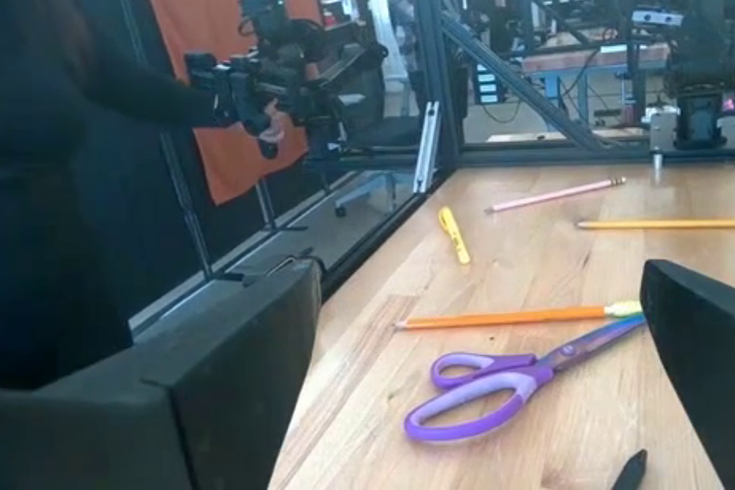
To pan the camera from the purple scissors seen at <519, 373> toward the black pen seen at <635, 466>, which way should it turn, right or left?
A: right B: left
A
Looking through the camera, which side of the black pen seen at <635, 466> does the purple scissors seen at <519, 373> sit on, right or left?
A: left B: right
A
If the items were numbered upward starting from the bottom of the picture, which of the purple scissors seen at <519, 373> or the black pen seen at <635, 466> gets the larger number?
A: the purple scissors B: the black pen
A
